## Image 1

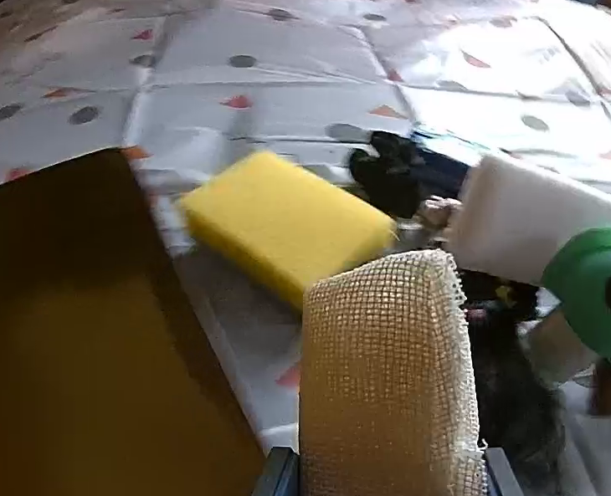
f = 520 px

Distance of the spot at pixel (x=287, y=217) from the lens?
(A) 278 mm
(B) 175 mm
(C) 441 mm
A
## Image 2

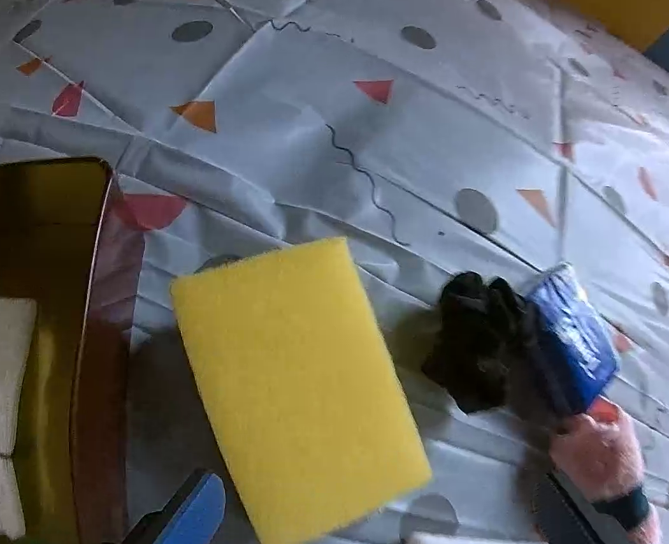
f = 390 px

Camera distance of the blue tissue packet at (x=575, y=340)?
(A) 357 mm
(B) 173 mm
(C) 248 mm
B
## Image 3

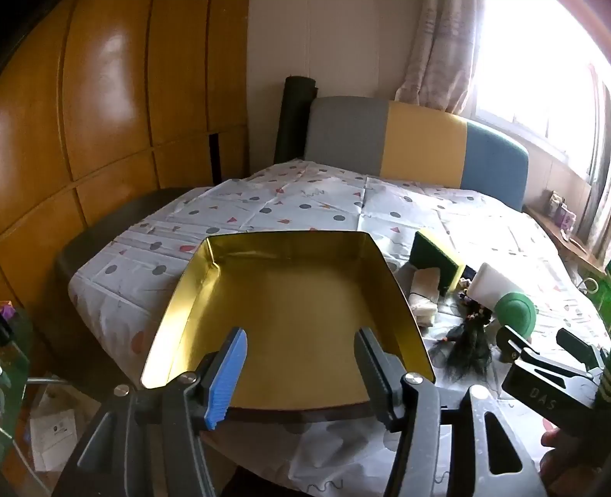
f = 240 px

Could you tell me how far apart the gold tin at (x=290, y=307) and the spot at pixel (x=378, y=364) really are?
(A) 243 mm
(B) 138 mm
A
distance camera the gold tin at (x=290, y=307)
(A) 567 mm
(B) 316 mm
B
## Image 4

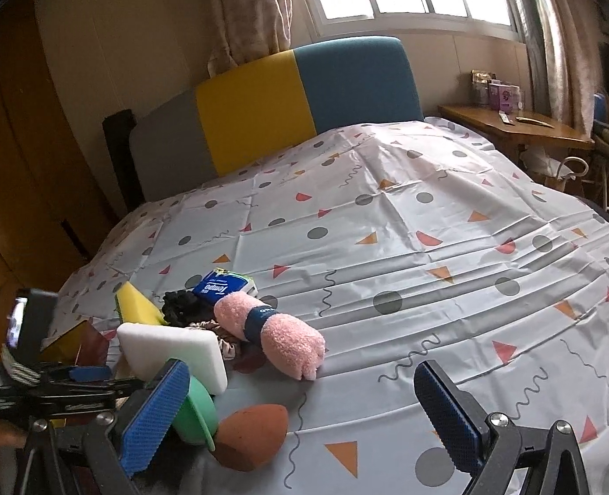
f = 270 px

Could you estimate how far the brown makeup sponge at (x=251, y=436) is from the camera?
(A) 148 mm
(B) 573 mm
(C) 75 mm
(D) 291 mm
A
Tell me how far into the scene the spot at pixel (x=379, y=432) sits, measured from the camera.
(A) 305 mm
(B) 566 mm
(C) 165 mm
C
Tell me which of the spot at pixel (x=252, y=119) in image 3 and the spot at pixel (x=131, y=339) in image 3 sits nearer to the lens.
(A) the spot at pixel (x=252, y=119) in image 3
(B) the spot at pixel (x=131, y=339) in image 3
B
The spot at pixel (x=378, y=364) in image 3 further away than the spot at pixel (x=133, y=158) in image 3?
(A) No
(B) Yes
A
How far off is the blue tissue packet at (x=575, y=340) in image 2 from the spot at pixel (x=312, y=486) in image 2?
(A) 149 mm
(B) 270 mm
A
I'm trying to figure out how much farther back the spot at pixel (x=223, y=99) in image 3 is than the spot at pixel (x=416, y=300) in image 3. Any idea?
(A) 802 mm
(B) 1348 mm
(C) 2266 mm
A
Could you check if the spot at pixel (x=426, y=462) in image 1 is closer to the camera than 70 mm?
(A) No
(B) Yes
A
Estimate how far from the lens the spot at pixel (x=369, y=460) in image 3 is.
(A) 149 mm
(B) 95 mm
A
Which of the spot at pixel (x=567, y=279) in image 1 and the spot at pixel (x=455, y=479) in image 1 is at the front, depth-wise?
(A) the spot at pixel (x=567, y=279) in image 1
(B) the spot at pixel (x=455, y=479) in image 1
B
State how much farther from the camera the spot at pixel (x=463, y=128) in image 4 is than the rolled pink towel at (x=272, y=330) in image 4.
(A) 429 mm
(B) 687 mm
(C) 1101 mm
A
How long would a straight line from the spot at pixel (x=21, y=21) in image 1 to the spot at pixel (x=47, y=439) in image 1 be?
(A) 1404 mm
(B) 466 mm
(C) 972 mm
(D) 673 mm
D
